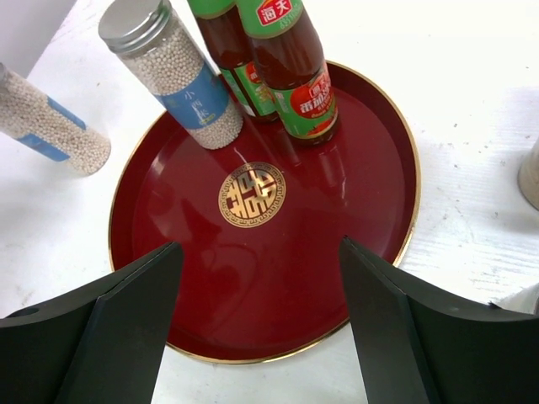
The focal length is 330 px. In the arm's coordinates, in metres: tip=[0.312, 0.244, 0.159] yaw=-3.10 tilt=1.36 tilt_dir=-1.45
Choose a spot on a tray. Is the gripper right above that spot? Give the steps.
Tray: at (258, 209)
Where the gripper would land: (325, 302)
Error right in the image ~ -0.054 m
Error up in the image ~ 0.089 m
Image right, in the arm's axes = (cos(yaw), sin(yaw)) = (cos(-3.10), sin(-3.10)) = (-0.999, -0.042)
Image up, in the arm's axes = (-sin(yaw), cos(yaw)) = (0.042, -0.999)
Move = error right * image right + error up * image up = -0.054 * (-0.999, -0.042) + 0.089 * (0.042, -0.999) = (0.058, -0.087) m
Target = tip + move = (0.312, 0.244) + (0.058, -0.087) = (0.370, 0.157) m
Length of the move = sqrt(0.058**2 + (-0.087)**2) = 0.105 m
Lined up (within 0.02 m)? 0.105 >= 0.02, so no
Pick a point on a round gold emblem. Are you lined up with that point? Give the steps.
Round gold emblem: at (253, 191)
Where the gripper would land: (325, 302)
Error right in the image ~ -0.059 m
Error up in the image ~ 0.110 m
Image right, in the arm's axes = (cos(yaw), sin(yaw)) = (cos(-3.10), sin(-3.10)) = (-0.999, -0.042)
Image up, in the arm's axes = (-sin(yaw), cos(yaw)) = (0.042, -0.999)
Move = error right * image right + error up * image up = -0.059 * (-0.999, -0.042) + 0.110 * (0.042, -0.999) = (0.064, -0.107) m
Target = tip + move = (0.312, 0.244) + (0.064, -0.107) = (0.376, 0.137) m
Length of the move = sqrt(0.064**2 + (-0.107)**2) = 0.125 m
Lined up (within 0.02 m)? 0.125 >= 0.02, so no
